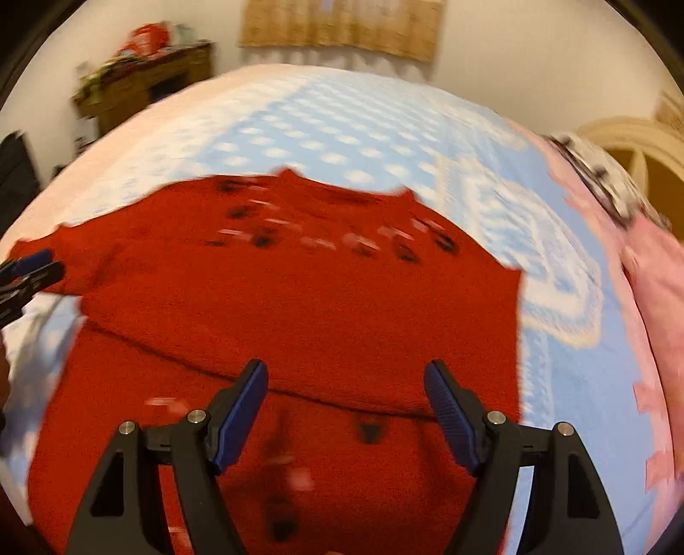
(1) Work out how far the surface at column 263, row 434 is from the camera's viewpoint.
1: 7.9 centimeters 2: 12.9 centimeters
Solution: 2
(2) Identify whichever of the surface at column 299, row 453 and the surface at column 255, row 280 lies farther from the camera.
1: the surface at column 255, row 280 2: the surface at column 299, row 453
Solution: 1
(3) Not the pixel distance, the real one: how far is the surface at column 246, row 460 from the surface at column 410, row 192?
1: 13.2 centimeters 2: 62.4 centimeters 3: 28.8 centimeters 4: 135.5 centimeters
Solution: 3
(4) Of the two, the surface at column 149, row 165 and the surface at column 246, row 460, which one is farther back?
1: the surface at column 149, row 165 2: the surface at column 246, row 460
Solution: 1
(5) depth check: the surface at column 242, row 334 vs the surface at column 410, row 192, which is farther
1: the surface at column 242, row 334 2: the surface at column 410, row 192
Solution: 2
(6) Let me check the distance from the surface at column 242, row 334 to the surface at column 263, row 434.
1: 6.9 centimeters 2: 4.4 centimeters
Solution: 1
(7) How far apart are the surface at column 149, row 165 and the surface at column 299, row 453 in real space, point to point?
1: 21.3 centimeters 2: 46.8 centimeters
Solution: 2
